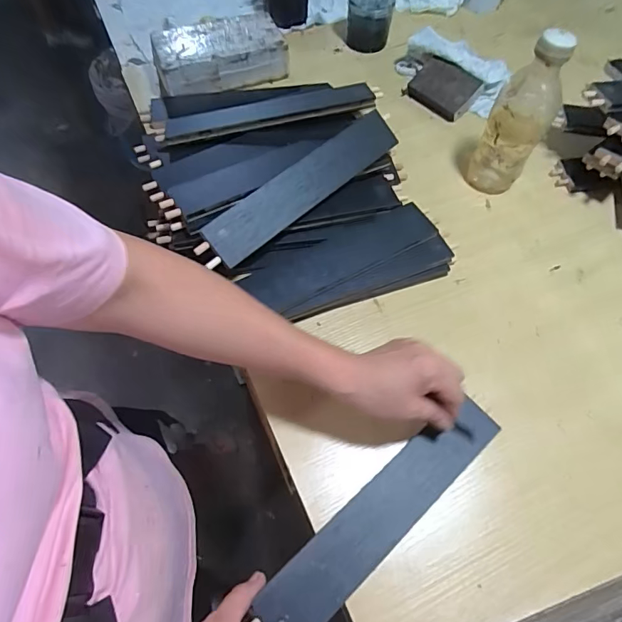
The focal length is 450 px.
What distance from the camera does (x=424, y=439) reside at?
46.5 centimetres

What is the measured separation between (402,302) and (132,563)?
1.263 ft

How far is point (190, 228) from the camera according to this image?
1.717 ft

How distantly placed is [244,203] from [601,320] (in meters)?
0.460

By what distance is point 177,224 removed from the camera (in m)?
0.527

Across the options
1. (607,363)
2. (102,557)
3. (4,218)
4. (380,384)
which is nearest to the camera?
(4,218)

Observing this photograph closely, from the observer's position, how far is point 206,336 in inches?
15.11

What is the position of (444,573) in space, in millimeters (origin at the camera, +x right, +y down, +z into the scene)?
(125, 244, 430)

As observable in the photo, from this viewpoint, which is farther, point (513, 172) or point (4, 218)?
point (513, 172)

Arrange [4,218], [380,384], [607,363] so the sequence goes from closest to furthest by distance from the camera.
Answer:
[4,218] < [380,384] < [607,363]

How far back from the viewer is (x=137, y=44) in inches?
31.29

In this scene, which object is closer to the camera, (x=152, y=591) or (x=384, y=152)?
(x=152, y=591)

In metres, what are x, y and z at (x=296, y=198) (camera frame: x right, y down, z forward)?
(-0.018, -0.138, 0.548)

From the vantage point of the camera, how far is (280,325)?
394 millimetres

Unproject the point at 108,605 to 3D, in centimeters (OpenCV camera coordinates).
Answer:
(-14.0, 20.3, 32.2)

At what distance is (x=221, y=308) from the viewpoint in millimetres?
382

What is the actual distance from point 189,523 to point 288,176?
0.406 m

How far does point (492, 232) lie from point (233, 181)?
357 mm

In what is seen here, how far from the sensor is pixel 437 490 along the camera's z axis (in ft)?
1.466

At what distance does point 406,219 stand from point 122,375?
1.063 metres

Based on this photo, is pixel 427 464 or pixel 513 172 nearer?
pixel 427 464

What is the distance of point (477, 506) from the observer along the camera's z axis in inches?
17.99

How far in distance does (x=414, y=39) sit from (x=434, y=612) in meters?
0.805
